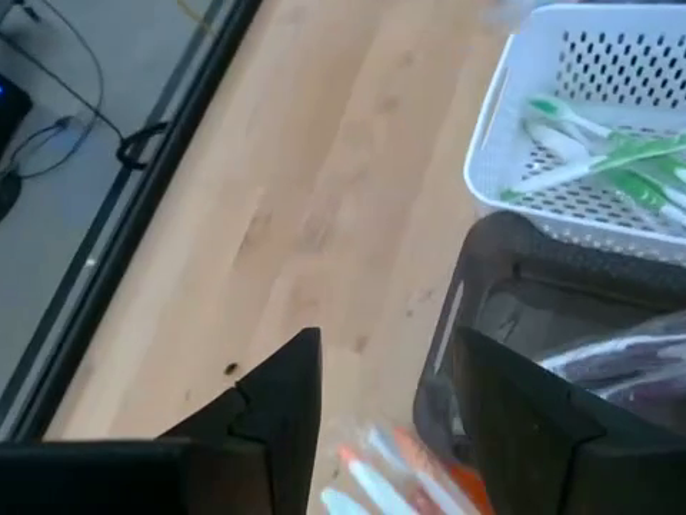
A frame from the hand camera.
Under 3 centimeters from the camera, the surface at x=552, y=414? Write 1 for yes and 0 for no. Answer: 0
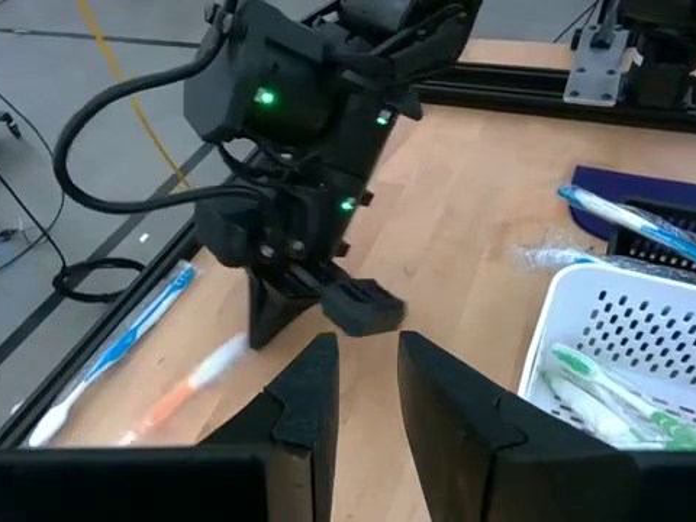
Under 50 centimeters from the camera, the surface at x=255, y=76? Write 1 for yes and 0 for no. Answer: 1
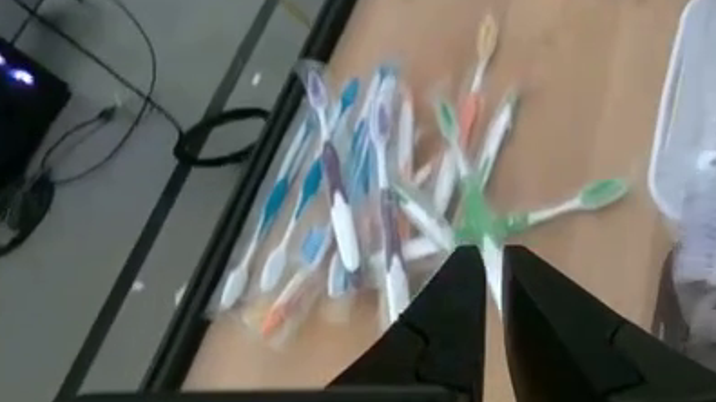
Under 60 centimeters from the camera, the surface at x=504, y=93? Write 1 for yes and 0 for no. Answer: 1
